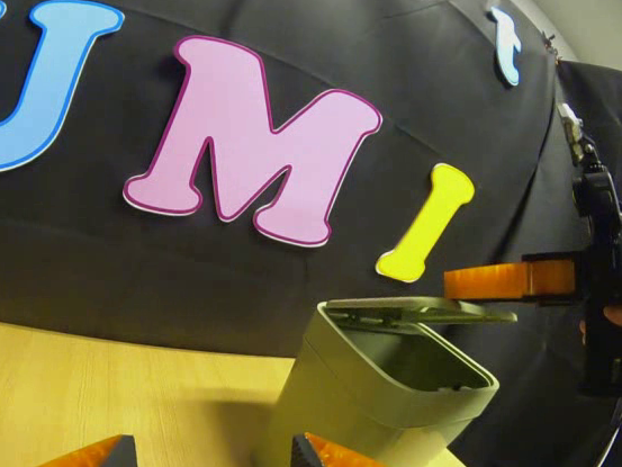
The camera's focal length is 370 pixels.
**Question:** So which is further, the point at 79,321 or the point at 107,140?
**Answer:** The point at 79,321.

**Question:** Looking at this photo, is the point at 321,412 or the point at 240,232 farther from where the picture was taken?
**Answer:** The point at 240,232.

**Question:** What's farther from the viewpoint: the point at 217,150 or the point at 284,310?
**Answer:** The point at 284,310.

**Question:** Now find how far the point at 321,412 is from the point at 107,140. I need it in millimeters.
**Answer:** 472 millimetres.

**Question:** Can you tell how far the point at 286,194 is from the camera? I need it in millimeters.
**Answer:** 571 millimetres.

